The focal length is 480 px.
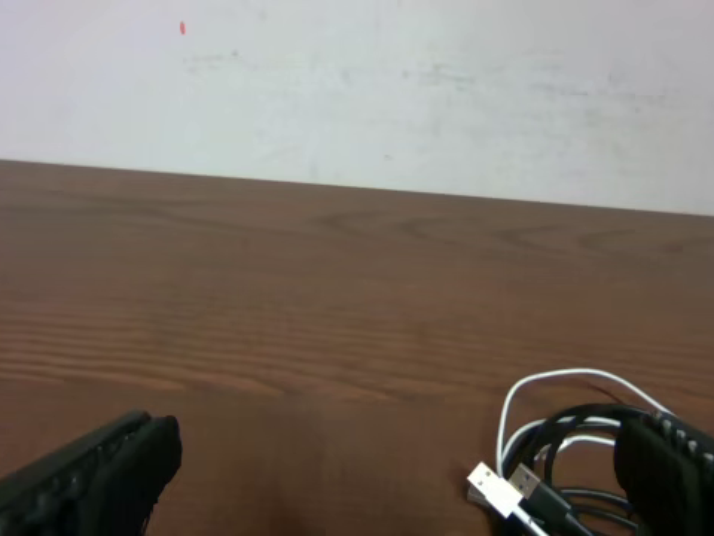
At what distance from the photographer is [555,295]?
16.78 inches

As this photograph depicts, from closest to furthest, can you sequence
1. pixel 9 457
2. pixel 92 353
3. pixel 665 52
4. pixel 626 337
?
1. pixel 9 457
2. pixel 92 353
3. pixel 626 337
4. pixel 665 52

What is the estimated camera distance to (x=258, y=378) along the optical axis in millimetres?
329

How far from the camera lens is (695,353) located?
14.44 inches

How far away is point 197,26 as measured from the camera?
0.504 m

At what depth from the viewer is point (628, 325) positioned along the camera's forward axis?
395 mm

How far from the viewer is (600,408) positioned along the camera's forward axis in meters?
0.294

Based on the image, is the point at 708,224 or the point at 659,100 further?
the point at 708,224

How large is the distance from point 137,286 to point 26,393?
118 mm

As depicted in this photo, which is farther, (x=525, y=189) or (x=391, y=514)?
(x=525, y=189)

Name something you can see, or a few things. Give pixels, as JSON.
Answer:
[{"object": "cables", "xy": [576, 434]}]

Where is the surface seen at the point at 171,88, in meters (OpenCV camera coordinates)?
(-0.198, -0.193, 0.539)

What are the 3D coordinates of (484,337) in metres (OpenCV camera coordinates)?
(0.100, 0.054, 0.373)

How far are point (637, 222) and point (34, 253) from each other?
637 millimetres

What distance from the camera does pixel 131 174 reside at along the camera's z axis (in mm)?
596

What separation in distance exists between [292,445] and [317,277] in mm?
177

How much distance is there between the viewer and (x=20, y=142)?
0.582 metres

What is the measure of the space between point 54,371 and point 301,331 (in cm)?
16.0
